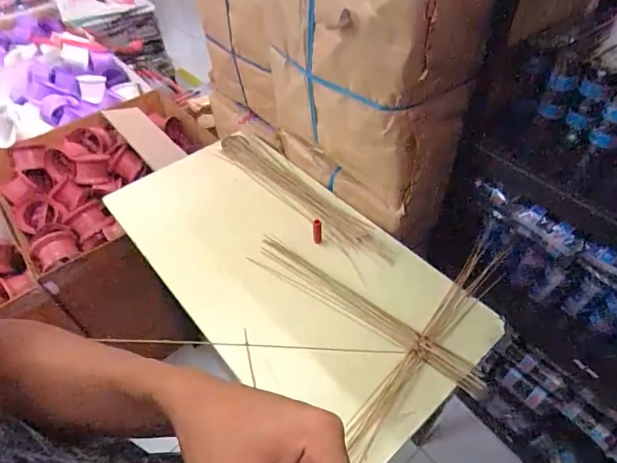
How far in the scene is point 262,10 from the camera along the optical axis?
91.3 centimetres

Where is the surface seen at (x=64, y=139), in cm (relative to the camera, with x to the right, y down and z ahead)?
(-80.2, -30.3, 136.9)

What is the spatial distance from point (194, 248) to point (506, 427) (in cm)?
101.2

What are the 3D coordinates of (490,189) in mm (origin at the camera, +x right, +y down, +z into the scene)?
(378, -87, 843)

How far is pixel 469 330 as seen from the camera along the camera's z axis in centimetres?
69.7

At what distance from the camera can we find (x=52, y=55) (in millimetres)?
1847

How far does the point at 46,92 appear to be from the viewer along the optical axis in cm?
159.8

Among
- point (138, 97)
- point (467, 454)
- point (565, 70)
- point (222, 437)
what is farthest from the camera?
point (138, 97)

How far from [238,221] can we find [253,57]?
0.421 meters

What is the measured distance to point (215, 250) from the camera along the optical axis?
84.4 centimetres

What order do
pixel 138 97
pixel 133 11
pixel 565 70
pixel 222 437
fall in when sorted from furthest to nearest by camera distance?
pixel 133 11 > pixel 138 97 > pixel 565 70 > pixel 222 437

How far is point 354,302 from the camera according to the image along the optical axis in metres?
0.733

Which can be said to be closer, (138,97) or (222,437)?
(222,437)

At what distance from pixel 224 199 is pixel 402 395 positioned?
1.814 feet

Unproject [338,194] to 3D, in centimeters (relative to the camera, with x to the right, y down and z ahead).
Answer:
(6.7, -8.2, 91.9)

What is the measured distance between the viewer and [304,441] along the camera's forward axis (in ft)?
0.716

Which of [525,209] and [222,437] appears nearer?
[222,437]

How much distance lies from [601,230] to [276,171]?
0.668m

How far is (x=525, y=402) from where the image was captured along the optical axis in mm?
1002

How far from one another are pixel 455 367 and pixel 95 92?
1.696 meters

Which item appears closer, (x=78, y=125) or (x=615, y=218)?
(x=615, y=218)

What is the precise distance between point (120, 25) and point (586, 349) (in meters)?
2.379

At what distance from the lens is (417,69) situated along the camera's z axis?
1.976 ft
